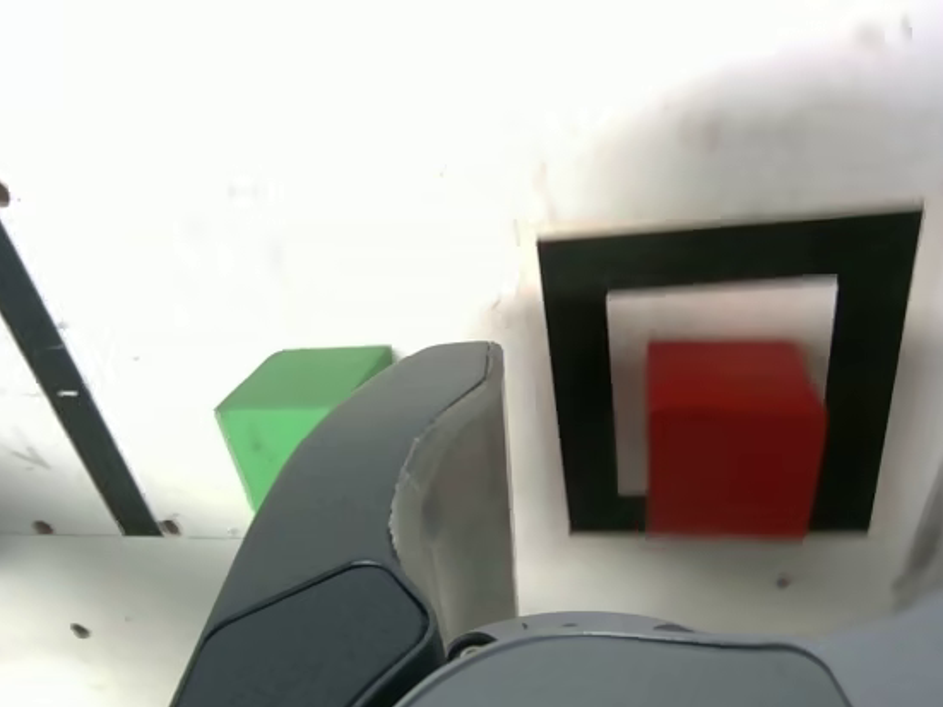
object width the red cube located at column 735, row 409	4.1 centimeters
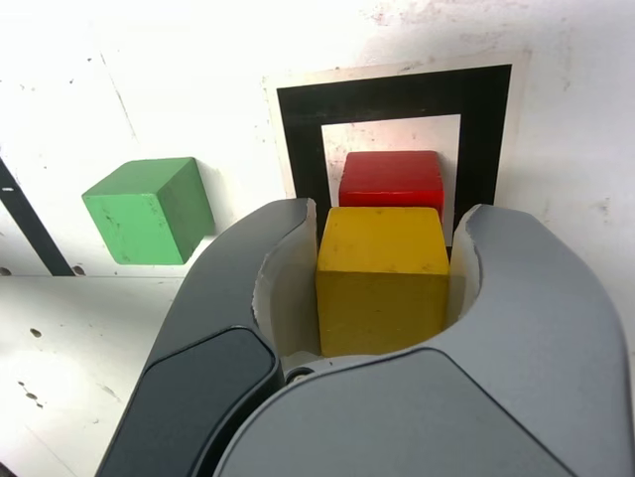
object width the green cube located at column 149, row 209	5.3 centimeters
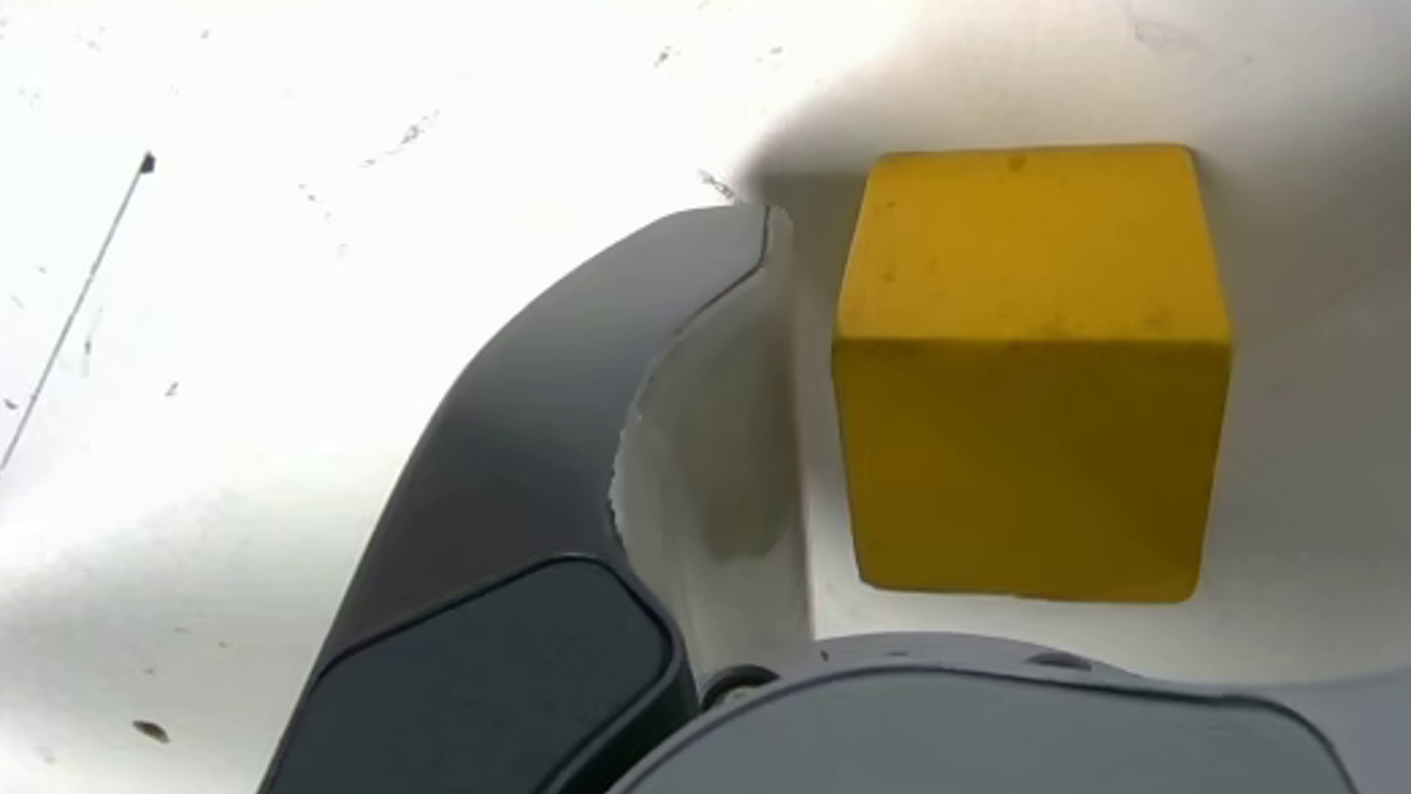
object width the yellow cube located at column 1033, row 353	3.9 centimeters
